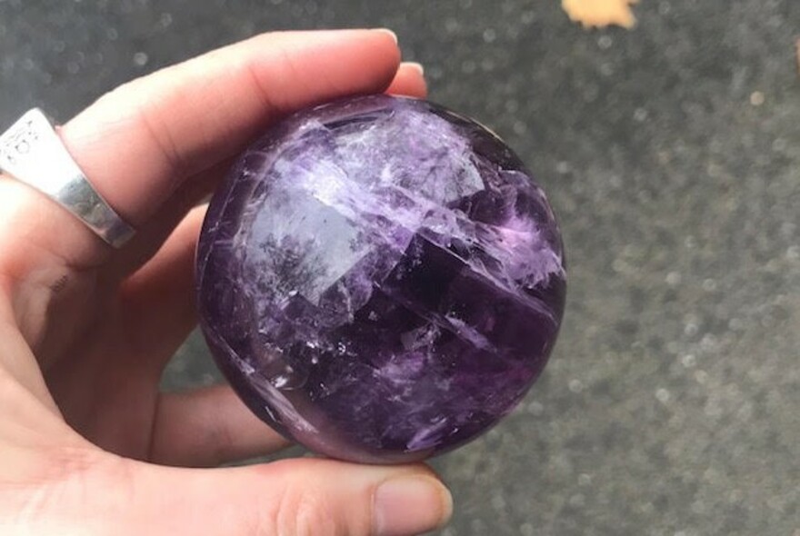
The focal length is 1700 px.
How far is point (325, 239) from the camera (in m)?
0.284
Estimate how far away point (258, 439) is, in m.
0.372
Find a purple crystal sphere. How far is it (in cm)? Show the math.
Location: (379, 278)
Endpoints: (229, 180), (535, 379)
Size in pixels = sqrt((535 - 229)^2 + (379 - 180)^2) = 365 px
Actual size: about 6.2 cm
Depth = focal length * actual size / size in pixels = 1700 * 6.2 / 365 = 28.9 cm
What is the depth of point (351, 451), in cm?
29.6
